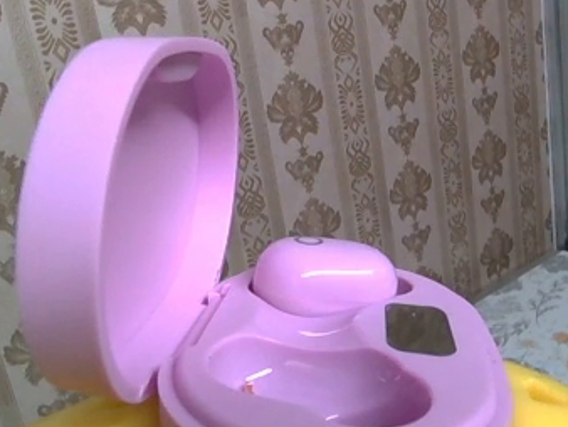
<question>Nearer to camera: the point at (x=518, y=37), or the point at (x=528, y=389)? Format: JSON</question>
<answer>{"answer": "point at (x=528, y=389)"}</answer>
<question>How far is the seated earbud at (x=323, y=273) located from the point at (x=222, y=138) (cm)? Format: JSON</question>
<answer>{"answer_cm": 2.9}</answer>
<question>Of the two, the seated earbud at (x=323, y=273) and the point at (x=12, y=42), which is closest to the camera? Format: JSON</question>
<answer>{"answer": "seated earbud at (x=323, y=273)"}</answer>
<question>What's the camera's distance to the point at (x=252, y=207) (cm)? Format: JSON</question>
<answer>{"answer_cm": 65.6}</answer>
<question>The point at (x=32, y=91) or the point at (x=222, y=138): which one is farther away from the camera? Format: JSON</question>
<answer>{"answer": "point at (x=32, y=91)"}</answer>
